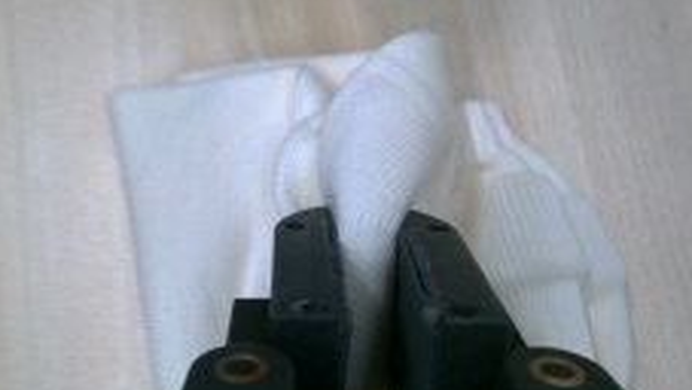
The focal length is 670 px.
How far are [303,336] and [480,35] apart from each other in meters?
0.098

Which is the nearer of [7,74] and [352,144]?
[352,144]

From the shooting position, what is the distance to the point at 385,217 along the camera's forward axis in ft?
0.290

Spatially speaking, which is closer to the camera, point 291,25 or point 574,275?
point 574,275

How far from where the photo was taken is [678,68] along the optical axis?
0.472 feet

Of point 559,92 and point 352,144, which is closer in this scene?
point 352,144

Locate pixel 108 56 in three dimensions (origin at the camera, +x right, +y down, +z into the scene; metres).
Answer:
(-0.054, -0.032, 0.148)

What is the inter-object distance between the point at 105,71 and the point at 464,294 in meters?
0.108

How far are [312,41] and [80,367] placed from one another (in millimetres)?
86

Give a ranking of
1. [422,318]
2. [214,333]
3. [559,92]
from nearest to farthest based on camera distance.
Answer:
[422,318]
[214,333]
[559,92]

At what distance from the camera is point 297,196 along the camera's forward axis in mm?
95

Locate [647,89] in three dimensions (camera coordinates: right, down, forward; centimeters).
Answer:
(6.2, -2.2, 14.3)

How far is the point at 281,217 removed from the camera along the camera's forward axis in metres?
0.094

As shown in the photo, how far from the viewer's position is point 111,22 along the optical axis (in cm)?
15.0

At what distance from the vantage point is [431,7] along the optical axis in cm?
14.9

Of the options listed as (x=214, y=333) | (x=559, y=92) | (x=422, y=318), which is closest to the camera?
(x=422, y=318)

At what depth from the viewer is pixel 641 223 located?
0.137m

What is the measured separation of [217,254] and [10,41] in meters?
0.091

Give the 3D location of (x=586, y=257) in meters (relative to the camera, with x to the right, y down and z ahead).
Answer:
(0.036, 0.010, 0.103)

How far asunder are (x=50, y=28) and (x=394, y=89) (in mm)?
97

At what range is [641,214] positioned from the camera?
0.137 metres

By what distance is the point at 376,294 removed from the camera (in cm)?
8.8
